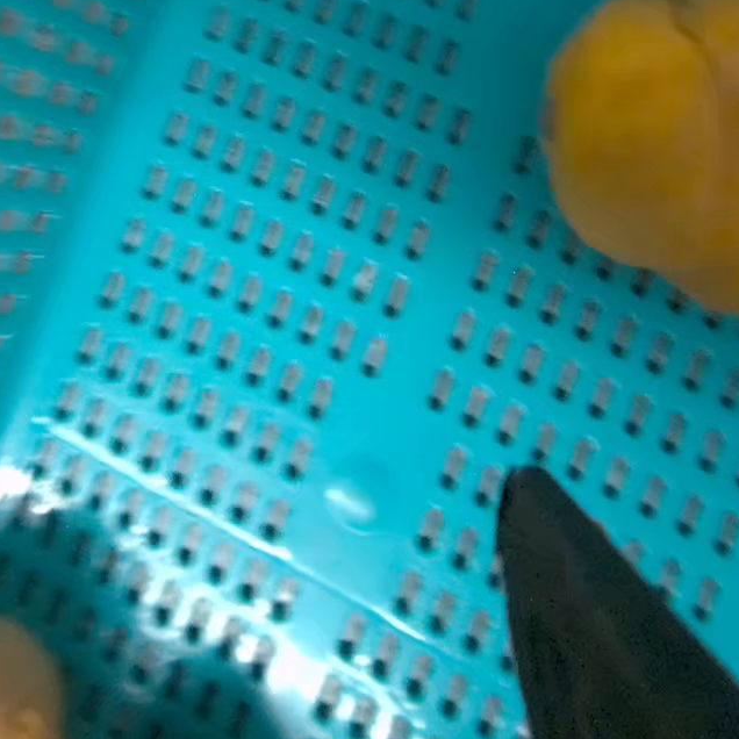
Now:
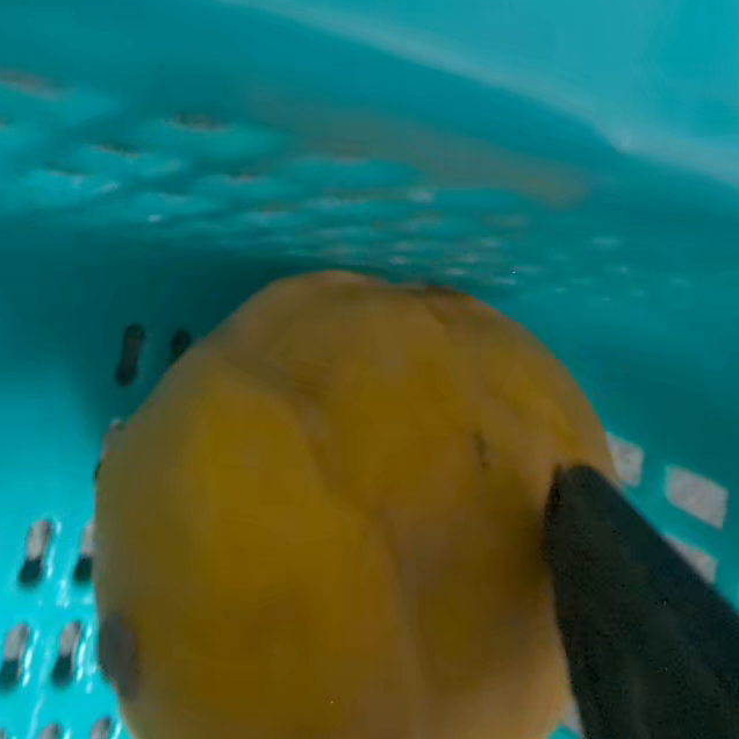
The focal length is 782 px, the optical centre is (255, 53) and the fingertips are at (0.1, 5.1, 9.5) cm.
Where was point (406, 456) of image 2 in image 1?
out of view
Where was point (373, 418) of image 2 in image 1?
[719, 11]
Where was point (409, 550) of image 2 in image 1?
[726, 75]
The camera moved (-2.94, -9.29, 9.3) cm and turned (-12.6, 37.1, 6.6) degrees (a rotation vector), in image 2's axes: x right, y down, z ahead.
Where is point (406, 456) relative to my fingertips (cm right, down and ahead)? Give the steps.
Same point in image 1: out of view, so can't triangulate
Estimated depth ≈ 9.4 cm
Right of the camera ≈ 1.8 cm
Down from the camera ≈ 4.5 cm
Offset = (right, down, depth) - fingertips = (1.8, 4.5, 9.4) - (0.1, 5.1, 9.5) = (1.7, -0.6, -0.1) cm
Between the fingers? yes
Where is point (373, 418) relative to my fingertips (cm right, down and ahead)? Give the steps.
Same point in image 1: (719, 11)
Lens distortion: small
Without the rotation = (719, 11) rotated by (12.6, -37.1, -6.6) degrees = (156, -174)
Disparity in y = -174 - 418 = -592 px
Pixels from centre = -174 - 53 = -227 px
Depth = (focal length · move down - pixels from centre · move ahead) / disparity = (782 · (-9.29) - (-227) · 9.3) / (-592) = (-7264.78 - (-2111.1)) / (-592) = -5153.68 / (-592) = 8.7 cm
Right of the camera ≈ 1.3 cm
Down from the camera ≈ 3.8 cm
Offset = (right, down, depth) - fingertips = (1.3, 3.8, 8.7) - (0.1, 5.1, 9.5) = (1.2, -1.3, -0.8) cm
Between the fingers? maybe
